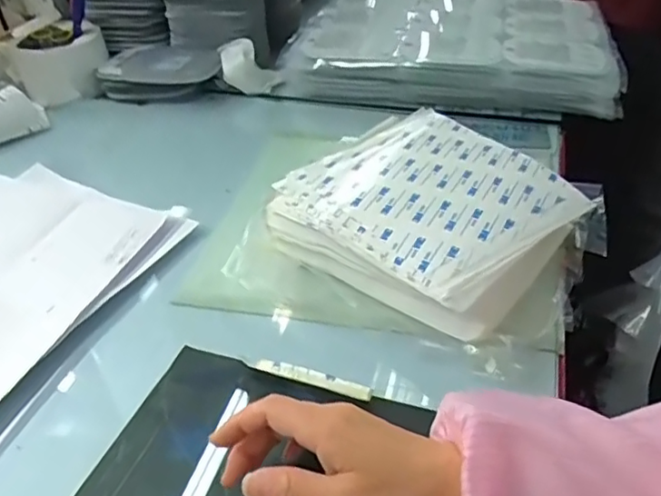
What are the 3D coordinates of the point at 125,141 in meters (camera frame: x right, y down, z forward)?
(-0.278, -0.145, 0.842)

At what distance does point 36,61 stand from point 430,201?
22.49 inches

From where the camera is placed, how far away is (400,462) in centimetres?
31.9

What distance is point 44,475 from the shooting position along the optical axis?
42.7cm

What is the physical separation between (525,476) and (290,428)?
5.06 inches

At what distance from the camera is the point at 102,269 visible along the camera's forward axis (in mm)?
551

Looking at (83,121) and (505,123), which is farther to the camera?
(83,121)

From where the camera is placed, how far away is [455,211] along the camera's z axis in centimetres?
48.7

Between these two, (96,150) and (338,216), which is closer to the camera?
(338,216)

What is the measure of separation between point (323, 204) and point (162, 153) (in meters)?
0.43

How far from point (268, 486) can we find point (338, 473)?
4.0 cm

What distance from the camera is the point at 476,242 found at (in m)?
0.46

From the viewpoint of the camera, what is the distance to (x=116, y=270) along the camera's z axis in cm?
55.0

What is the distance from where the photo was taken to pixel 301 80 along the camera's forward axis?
0.81m

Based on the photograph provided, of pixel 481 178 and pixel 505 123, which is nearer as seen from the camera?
pixel 481 178

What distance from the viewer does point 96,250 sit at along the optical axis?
0.57m

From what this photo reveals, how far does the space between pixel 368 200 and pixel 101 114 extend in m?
0.48

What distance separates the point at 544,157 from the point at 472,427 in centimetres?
46.2

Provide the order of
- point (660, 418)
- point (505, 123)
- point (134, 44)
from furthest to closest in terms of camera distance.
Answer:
point (134, 44) → point (505, 123) → point (660, 418)

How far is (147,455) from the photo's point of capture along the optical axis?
0.41m

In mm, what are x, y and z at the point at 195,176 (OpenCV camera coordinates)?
(-194, -103, 888)

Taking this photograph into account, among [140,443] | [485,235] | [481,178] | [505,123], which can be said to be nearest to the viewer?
[140,443]

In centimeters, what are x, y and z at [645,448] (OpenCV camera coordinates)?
(17.8, 11.3, 33.0)
